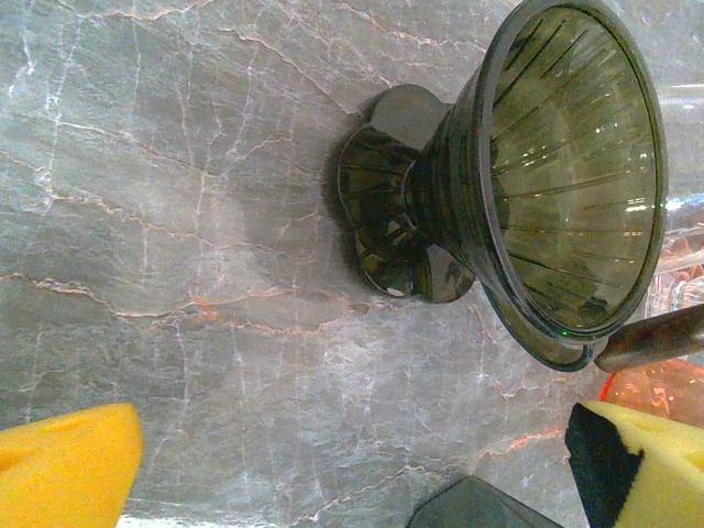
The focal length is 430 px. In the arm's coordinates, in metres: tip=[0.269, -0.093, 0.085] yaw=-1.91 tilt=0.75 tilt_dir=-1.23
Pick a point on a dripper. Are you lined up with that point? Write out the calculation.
Dripper: at (550, 176)
Going straight down, the gripper lands at: (231, 362)
Offset right in the picture ~ 0.115 m
Offset up in the picture ~ 0.069 m
Picture right, in the arm's axes = (cos(yaw), sin(yaw)) = (cos(-1.91), sin(-1.91)) = (-0.333, -0.943)
Picture up, in the arm's axes = (-sin(yaw), cos(yaw)) = (0.943, -0.333)
Move = offset right * picture right + offset up * picture up = 0.115 * (-0.333, -0.943) + 0.069 * (0.943, -0.333) = (0.027, -0.131) m
Target = tip + move = (0.269, -0.093) + (0.027, -0.131) = (0.296, -0.224) m
Length of the move = sqrt(0.027**2 + (-0.131)**2) = 0.134 m
Lined up (within 0.02 m)? 0.134 >= 0.02, so no
